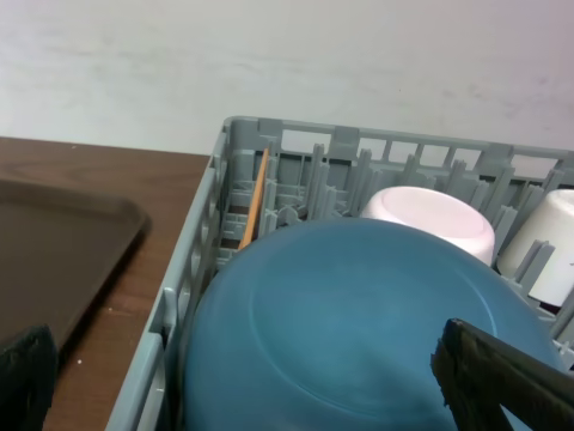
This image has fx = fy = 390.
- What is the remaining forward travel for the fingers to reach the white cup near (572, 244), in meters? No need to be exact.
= 0.20
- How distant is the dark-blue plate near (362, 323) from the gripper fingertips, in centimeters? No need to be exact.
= 10
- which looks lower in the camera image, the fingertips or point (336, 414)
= point (336, 414)
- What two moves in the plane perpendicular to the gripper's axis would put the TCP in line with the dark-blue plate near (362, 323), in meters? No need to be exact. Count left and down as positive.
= -0.06, 0.05
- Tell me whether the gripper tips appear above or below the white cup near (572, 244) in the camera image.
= below
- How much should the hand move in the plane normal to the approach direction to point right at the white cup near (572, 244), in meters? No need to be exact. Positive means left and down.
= -0.27, 0.08
